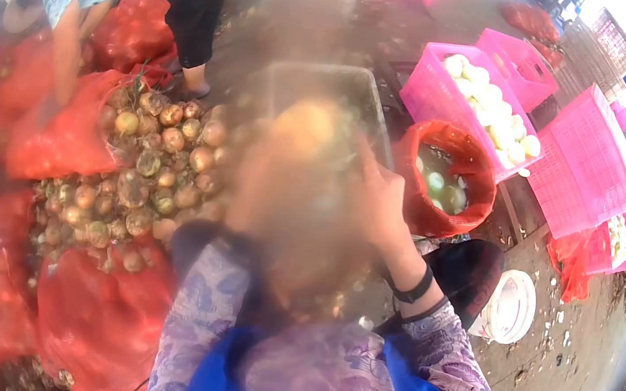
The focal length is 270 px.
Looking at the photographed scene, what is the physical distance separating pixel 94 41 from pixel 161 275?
3.688 feet

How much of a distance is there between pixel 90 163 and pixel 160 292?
0.452 metres

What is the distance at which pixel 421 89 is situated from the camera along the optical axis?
0.896 metres

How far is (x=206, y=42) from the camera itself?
2.347ft

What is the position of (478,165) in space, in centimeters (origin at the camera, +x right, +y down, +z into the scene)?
(50.7, -9.3, 72.1)

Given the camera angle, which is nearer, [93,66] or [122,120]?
[122,120]

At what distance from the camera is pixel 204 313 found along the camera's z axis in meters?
0.344

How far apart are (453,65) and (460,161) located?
0.349m

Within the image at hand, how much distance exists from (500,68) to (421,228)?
0.897 meters

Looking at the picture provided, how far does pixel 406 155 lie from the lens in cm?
68.7

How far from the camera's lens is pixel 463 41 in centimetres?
145.7

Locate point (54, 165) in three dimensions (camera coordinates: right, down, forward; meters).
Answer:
(-0.859, -0.107, 0.602)

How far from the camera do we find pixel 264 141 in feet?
2.772

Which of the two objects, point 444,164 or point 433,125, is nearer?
point 433,125

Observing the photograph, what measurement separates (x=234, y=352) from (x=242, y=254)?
0.501 feet

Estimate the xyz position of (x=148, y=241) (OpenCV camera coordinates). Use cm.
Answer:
(-47.2, 13.4, 67.7)

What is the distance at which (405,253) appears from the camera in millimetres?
382

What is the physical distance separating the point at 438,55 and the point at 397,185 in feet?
2.279

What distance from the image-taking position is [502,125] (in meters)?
0.737

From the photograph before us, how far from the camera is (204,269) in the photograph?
365 millimetres
